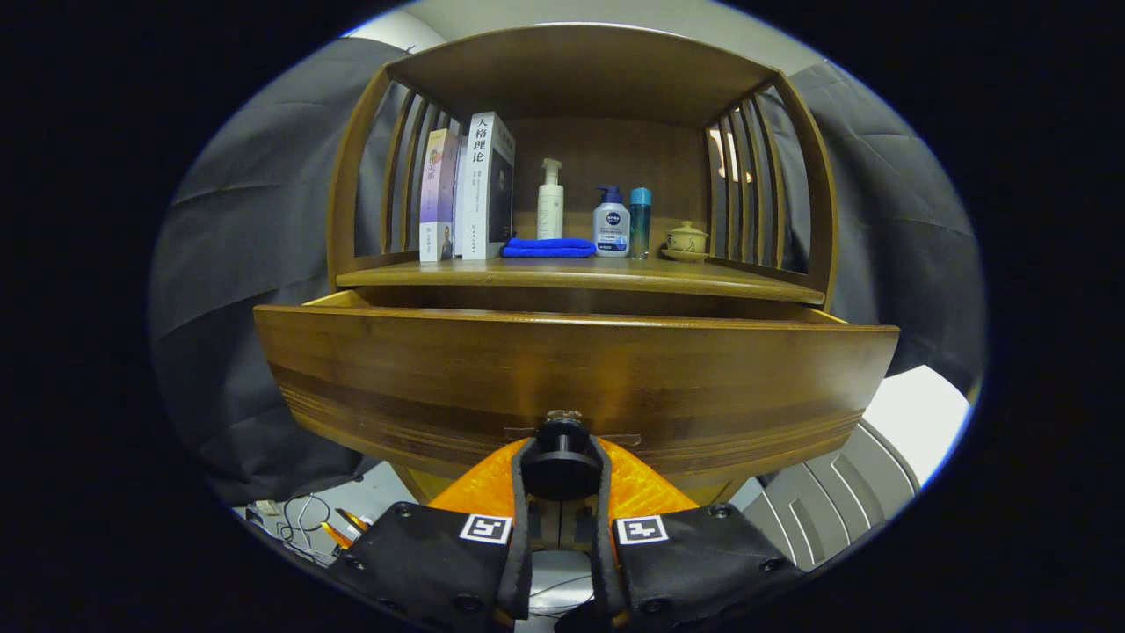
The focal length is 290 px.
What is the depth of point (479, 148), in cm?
31.2
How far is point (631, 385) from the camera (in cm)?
13.9
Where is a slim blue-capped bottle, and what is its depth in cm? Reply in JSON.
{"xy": [642, 222], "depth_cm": 43.4}
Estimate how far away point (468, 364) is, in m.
0.138
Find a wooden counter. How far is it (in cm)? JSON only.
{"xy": [581, 273], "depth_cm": 23.4}
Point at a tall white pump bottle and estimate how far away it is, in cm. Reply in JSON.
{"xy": [551, 200], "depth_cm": 42.9}
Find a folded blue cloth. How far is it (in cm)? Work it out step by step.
Location: (548, 247)
Endpoints: (502, 248), (596, 248)
Span in the image = 596 - 502 = 94 px
Real span: about 13.6 cm
Distance from the camera = focal length * real span / span in the image = 290 * 13.6 / 94 = 42.0 cm
